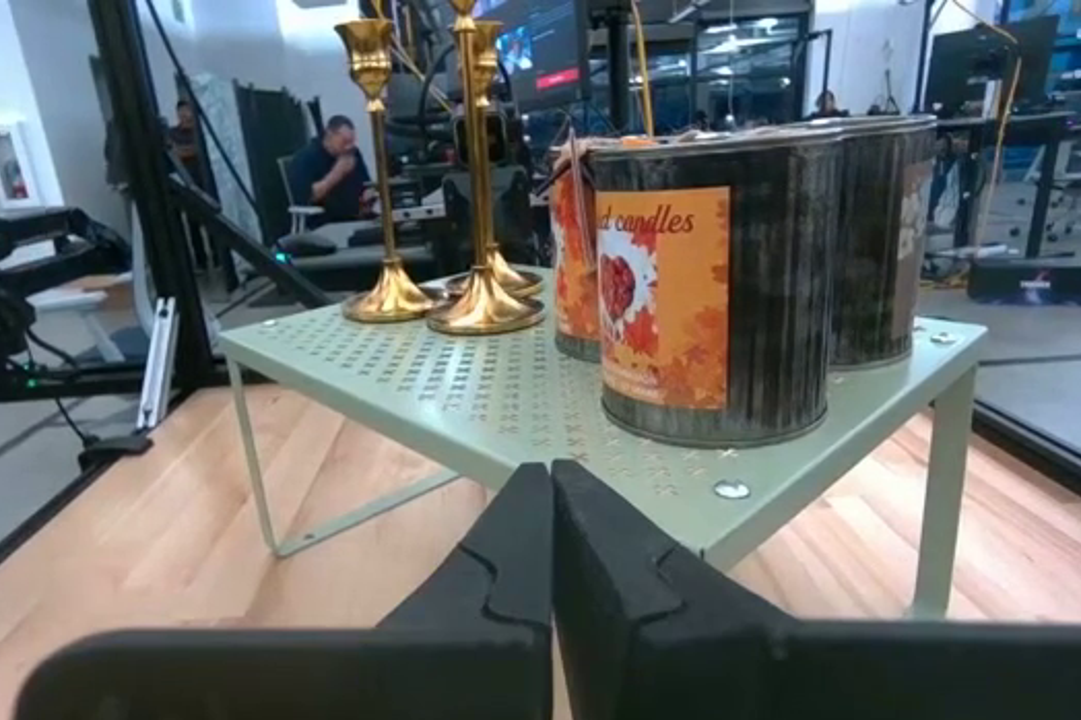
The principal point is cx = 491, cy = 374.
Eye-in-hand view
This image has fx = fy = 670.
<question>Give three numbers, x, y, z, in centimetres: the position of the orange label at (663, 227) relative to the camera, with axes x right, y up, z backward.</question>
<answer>4.4, 3.8, -17.1</answer>
